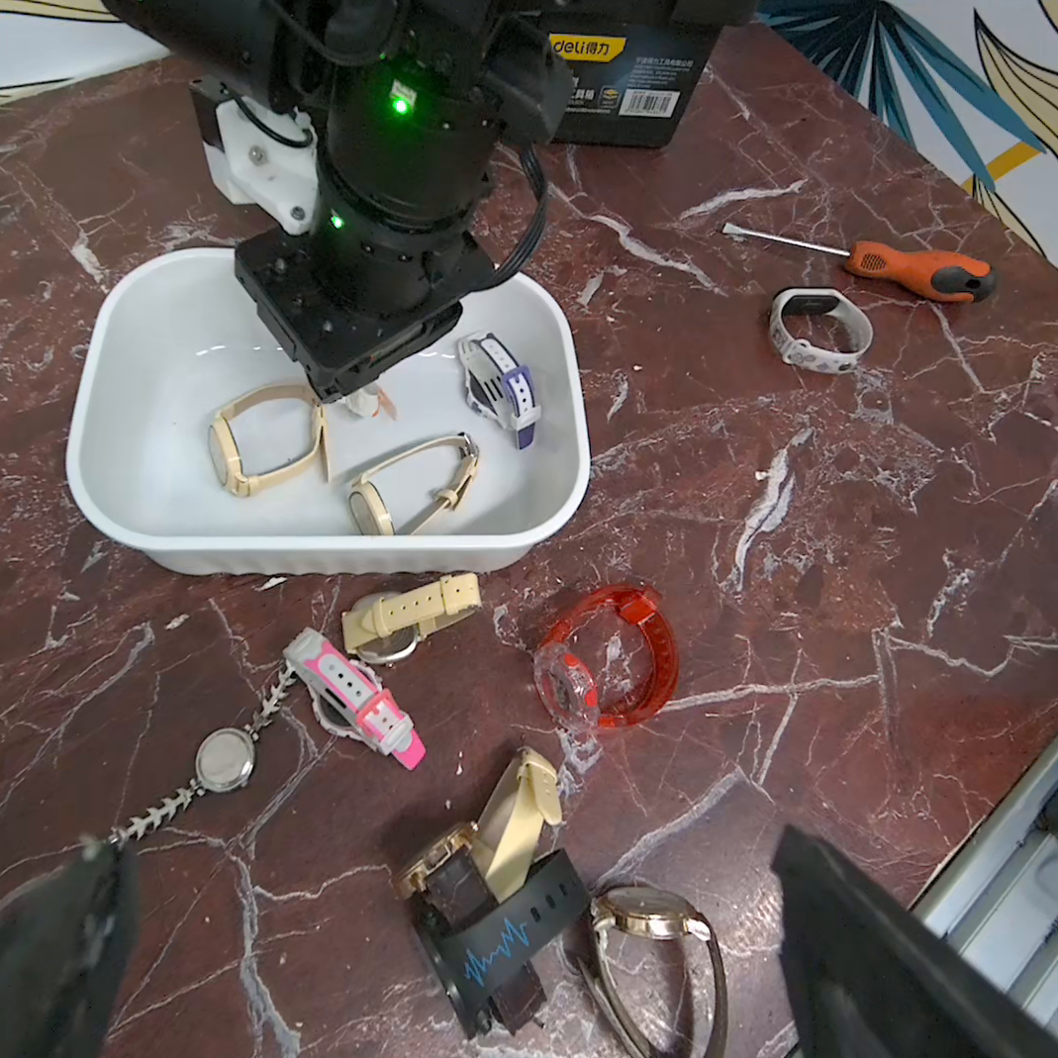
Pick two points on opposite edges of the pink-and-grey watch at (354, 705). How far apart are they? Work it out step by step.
Physical size: about 7.2 cm
Endpoints: (297, 636), (399, 761)
Apparent size = sqrt((399 - 297)^2 + (761 - 636)^2) = 161 px
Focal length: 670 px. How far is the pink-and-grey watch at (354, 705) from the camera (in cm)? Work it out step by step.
Distance = focal length * physical size / apparent size = 670 * 7.2 / 161 = 30.0 cm
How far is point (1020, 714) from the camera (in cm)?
36.8
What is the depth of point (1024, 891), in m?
0.33
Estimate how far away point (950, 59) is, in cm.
57.5
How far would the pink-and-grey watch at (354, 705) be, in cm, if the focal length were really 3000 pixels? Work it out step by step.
Distance = focal length * physical size / apparent size = 3000 * 7.2 / 161 = 134.2 cm
